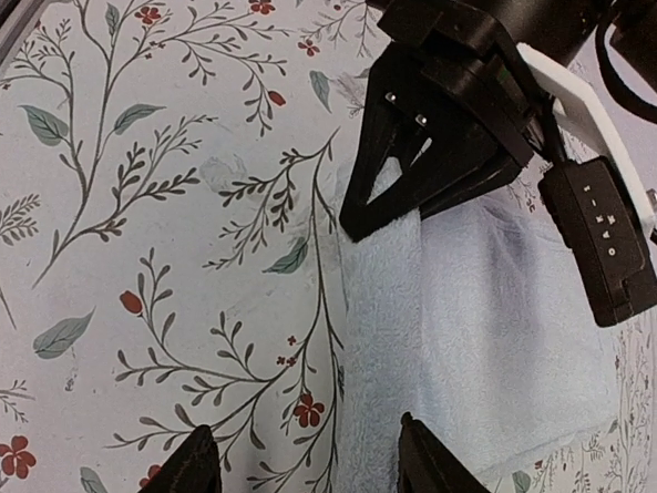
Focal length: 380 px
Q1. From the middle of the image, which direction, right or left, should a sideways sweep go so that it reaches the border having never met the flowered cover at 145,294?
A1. right

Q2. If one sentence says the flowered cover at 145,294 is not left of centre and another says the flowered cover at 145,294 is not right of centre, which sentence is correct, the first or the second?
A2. the second

